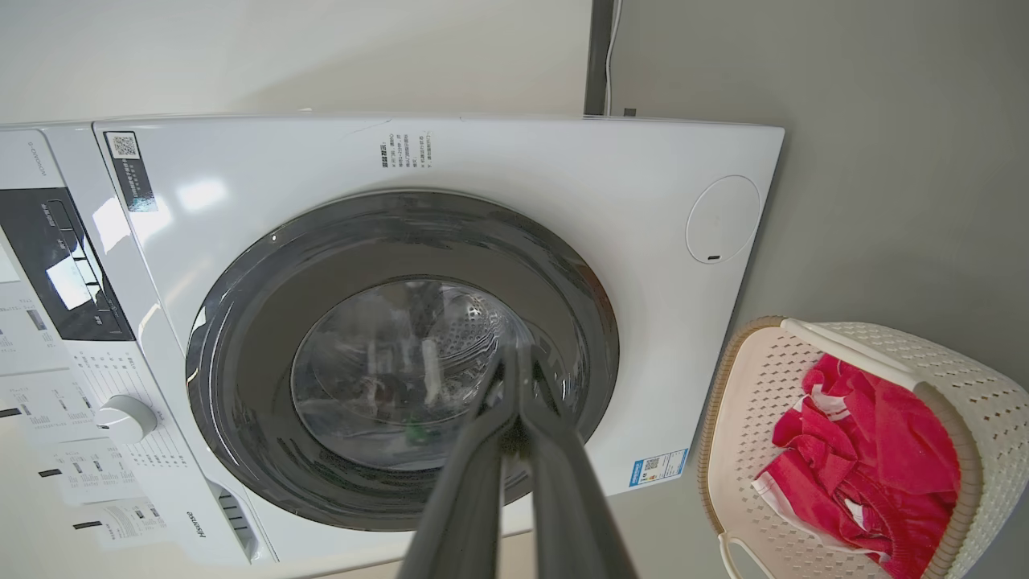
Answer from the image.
If the robot was trying to centre the white dial, did its aim overshoot to the left? Return JSON. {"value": "no"}
If this photo were cropped to just its left half, would most of the white dial survive the crop? Return JSON. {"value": "yes"}
